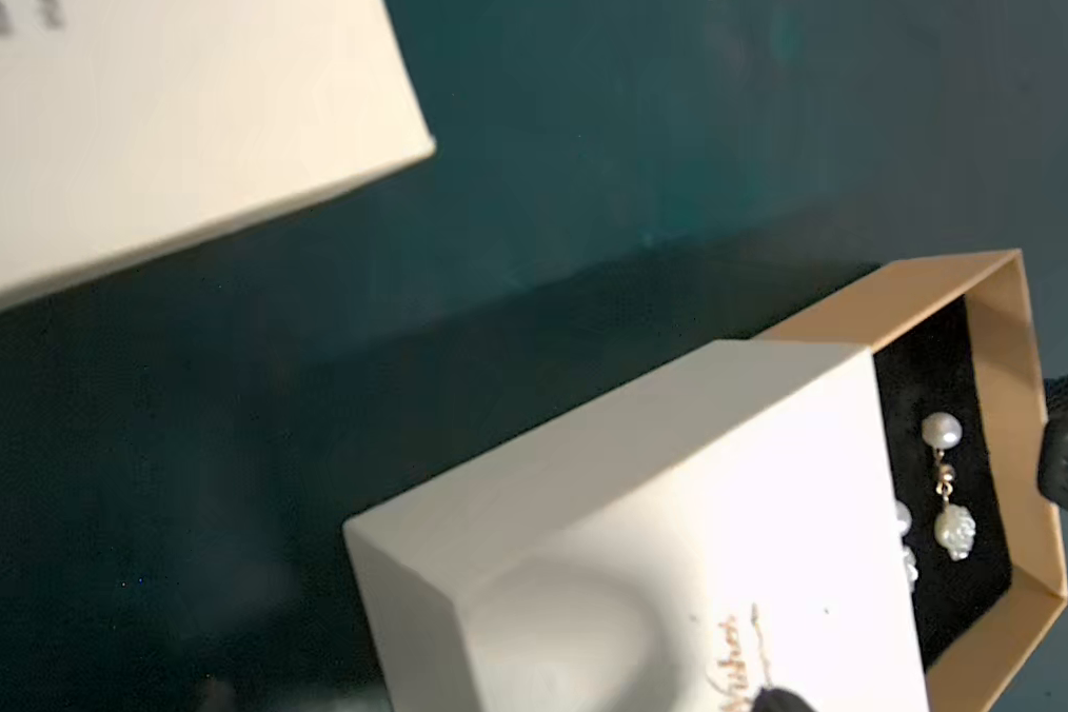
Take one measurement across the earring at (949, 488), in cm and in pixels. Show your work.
True size ≈ 3.4 cm
Endpoints: (940, 412), (958, 560)
Apparent size = √((958 − 940)² + (560 − 412)²) = 149 px
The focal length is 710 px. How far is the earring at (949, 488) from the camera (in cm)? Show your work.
Depth = focal length × true size ÷ apparent size = 710 × 3.4 ÷ 149 = 16.2 cm
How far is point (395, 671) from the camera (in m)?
0.108
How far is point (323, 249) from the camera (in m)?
0.108
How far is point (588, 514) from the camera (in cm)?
9.2
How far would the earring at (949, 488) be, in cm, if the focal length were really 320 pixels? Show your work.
Depth = focal length × true size ÷ apparent size = 320 × 3.4 ÷ 149 = 7.3 cm
